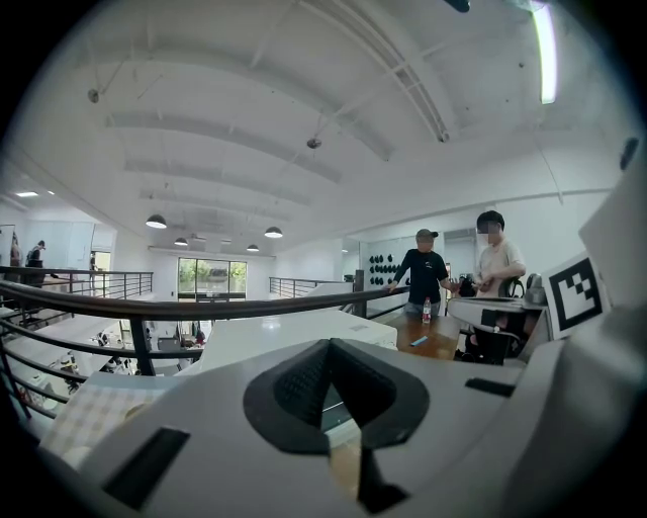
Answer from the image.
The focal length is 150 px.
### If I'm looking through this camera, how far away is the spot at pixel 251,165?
Looks like 3.00 m.

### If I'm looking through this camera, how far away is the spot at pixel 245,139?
Looks like 2.22 m.

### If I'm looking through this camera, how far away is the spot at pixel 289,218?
Looks like 5.52 m.

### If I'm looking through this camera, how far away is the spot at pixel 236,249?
Looks like 5.73 m.

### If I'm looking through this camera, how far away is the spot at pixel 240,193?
Looks like 3.91 m.

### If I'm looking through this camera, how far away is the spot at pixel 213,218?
Looks like 4.85 m.

